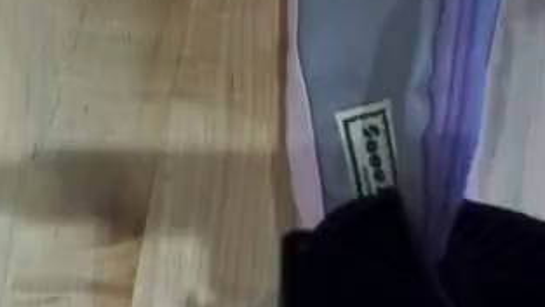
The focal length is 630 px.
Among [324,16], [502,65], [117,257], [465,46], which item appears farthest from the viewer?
[502,65]

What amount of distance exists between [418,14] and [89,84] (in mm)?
137

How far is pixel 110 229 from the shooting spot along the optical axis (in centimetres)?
25.0

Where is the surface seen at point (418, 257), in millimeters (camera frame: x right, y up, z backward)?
(37, -26, -162)

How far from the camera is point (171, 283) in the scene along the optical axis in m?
0.251

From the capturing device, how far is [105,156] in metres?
0.252

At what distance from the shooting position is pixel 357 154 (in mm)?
196

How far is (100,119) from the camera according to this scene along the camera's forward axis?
25.4cm

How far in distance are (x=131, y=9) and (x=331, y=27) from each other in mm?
98

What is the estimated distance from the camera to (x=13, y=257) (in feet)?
0.798

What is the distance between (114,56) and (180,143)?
0.146 ft

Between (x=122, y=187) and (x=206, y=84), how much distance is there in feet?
0.176

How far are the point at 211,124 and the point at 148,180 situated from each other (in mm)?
34

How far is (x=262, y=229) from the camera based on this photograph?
25.8cm

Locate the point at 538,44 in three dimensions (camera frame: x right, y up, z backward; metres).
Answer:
(0.119, 0.049, -0.285)

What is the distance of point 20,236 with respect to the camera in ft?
0.802

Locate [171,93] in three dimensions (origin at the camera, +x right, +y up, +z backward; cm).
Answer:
(-4.1, 2.5, -25.9)

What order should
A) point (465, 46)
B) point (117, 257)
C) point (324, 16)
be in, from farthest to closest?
1. point (117, 257)
2. point (324, 16)
3. point (465, 46)

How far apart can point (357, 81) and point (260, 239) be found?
0.089m

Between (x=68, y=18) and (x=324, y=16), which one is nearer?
(x=324, y=16)

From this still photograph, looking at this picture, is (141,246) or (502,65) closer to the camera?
(141,246)

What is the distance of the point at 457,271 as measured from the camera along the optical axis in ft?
0.516

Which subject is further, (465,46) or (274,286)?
(274,286)
